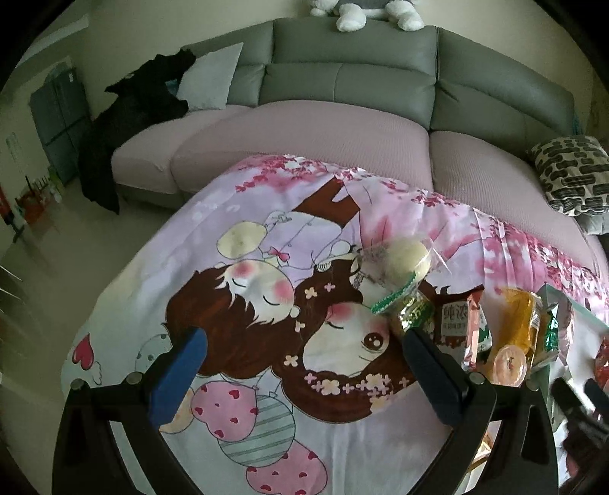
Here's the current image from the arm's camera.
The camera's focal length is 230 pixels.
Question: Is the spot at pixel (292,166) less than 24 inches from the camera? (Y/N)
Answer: Y

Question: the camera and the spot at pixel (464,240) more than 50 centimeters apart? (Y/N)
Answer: N

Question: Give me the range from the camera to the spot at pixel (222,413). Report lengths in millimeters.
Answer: Estimated at 169 millimeters.

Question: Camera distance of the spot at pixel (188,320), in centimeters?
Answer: Somewhere near 22.4 centimeters.

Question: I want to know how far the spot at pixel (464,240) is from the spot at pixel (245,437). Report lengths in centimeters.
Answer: I get 36.8 centimeters.

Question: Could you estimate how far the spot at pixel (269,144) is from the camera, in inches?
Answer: Roughly 20.9 inches from the viewpoint.

